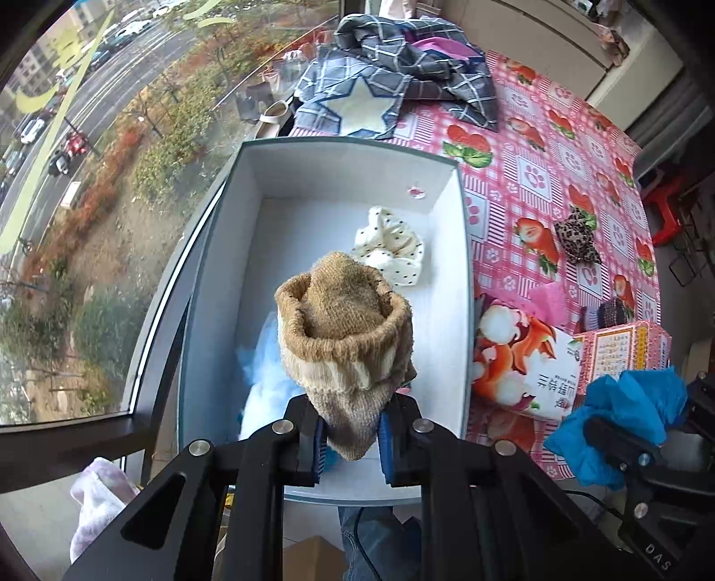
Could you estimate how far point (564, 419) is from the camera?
0.210 m

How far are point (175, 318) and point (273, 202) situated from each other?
0.534m

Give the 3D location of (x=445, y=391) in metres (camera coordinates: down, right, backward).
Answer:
(0.072, 0.078, -0.210)

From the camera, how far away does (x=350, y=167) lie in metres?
0.253

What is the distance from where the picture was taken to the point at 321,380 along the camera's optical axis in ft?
0.252

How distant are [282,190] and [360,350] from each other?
27.2 centimetres

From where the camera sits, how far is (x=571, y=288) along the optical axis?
1.011 feet

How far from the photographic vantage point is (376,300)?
0.085 meters

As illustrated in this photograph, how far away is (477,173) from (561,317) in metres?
0.233

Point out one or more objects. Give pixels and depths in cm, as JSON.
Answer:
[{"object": "white box", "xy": [451, 250], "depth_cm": 23.5}, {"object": "tan sock", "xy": [344, 330], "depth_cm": 7.8}]

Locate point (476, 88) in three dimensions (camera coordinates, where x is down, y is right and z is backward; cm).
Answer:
(-35.4, 20.6, -31.2)

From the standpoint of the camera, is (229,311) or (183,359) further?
(229,311)

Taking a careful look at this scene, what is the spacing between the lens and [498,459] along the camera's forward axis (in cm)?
6.0

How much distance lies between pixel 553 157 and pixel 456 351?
467mm

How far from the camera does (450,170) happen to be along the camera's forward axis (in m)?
0.231

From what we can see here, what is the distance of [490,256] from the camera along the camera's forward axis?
12.20 inches

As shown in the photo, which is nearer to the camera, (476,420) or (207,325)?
(207,325)
